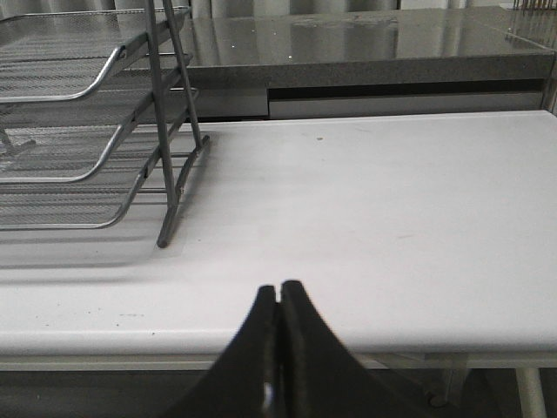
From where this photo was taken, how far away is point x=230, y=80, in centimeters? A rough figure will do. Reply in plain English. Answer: That's 70 cm.
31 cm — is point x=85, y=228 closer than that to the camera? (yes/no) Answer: No.
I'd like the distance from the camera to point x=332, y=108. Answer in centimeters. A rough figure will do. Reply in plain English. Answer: Depth: 73 cm.
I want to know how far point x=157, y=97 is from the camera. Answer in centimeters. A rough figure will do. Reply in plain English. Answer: Point x=157, y=97 sits about 44 cm away.
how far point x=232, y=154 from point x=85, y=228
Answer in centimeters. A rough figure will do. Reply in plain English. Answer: Around 27 cm, point to point.
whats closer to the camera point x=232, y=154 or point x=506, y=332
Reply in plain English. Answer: Point x=506, y=332 is closer.
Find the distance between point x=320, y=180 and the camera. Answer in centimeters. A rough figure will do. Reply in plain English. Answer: 54 cm, roughly.
